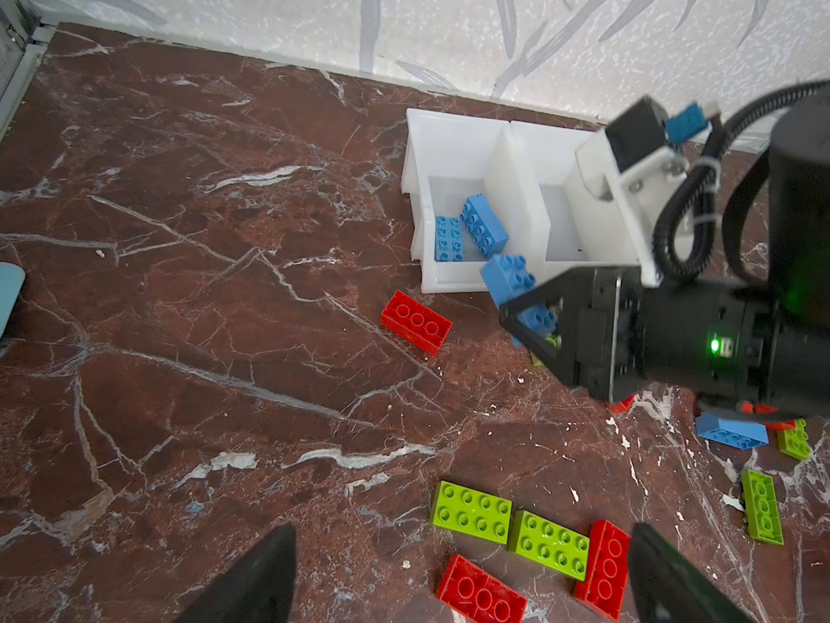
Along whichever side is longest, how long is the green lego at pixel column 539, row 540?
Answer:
Looks like 6.9cm.
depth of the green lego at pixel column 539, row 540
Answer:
About 31.5cm.
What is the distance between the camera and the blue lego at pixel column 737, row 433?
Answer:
Somewhere near 40.4cm.
